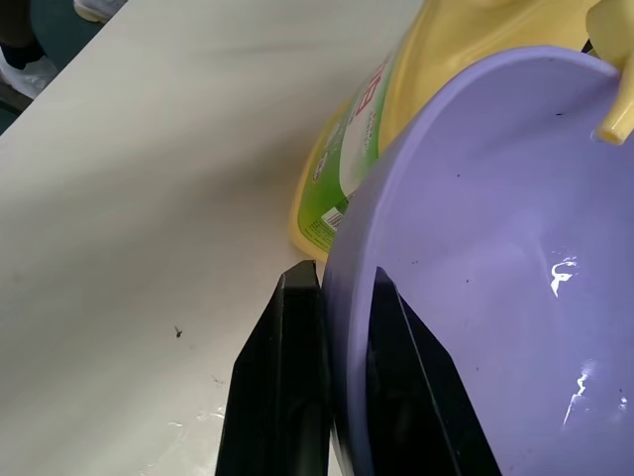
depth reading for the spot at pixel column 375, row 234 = 7 cm
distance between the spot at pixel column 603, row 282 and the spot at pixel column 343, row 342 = 13 cm
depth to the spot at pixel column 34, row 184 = 24 cm
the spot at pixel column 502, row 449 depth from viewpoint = 13 cm
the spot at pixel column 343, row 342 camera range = 7 cm
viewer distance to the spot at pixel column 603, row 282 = 14 cm
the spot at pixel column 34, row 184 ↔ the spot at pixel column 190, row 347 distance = 14 cm
